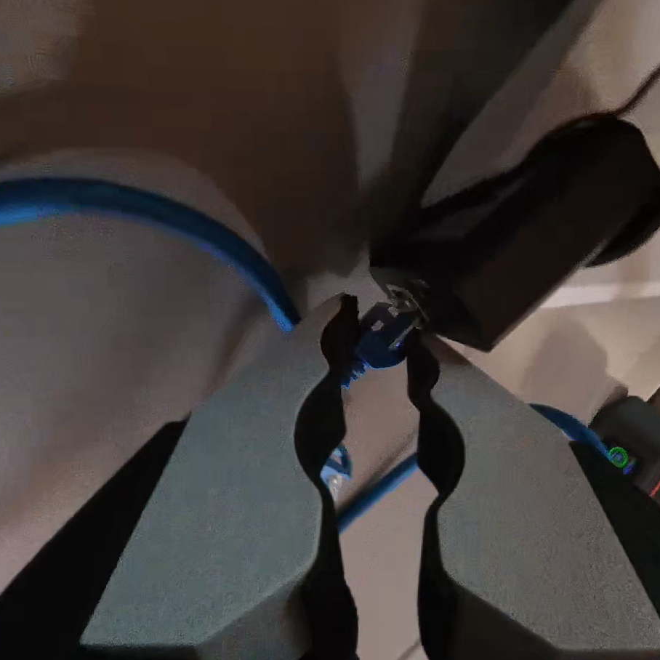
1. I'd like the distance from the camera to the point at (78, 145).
102 mm
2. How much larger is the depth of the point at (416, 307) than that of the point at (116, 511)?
48 mm
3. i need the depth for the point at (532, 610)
64 mm
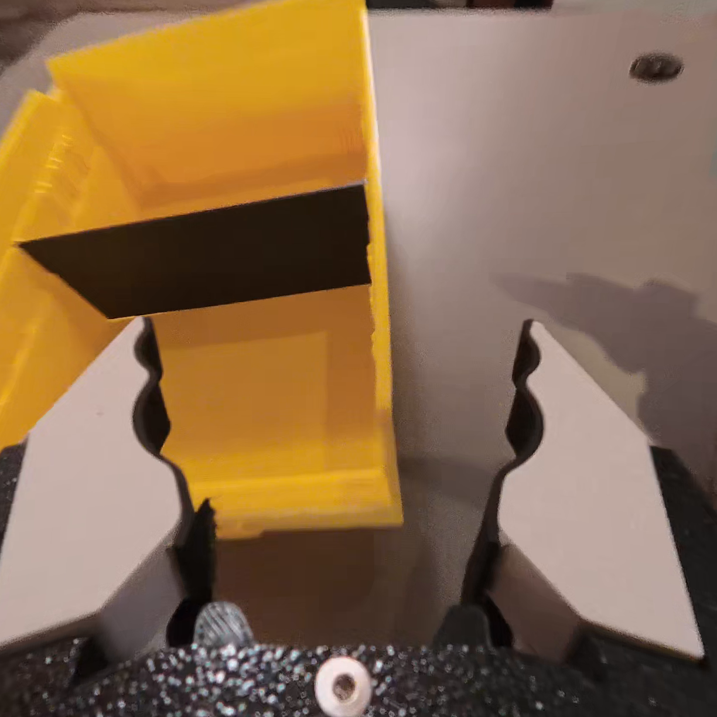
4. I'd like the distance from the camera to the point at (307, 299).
297 mm
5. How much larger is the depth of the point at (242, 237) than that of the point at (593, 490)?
175 mm
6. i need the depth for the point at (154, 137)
340 mm
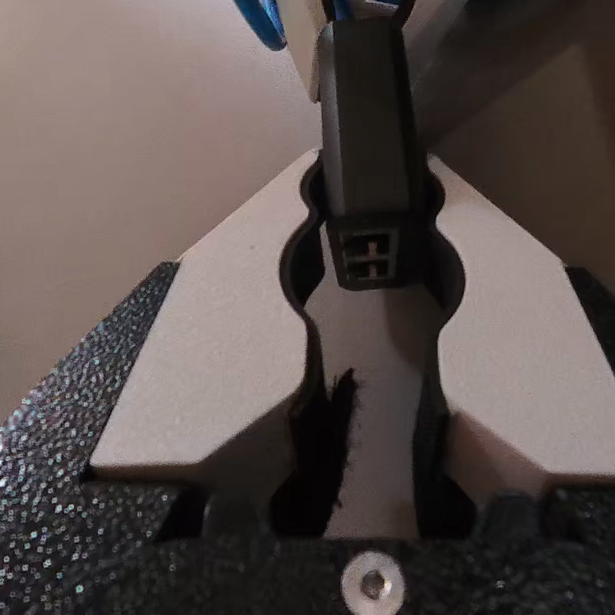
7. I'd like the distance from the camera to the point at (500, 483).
70 mm
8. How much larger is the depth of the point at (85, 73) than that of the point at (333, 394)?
137 mm
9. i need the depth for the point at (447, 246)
97 mm
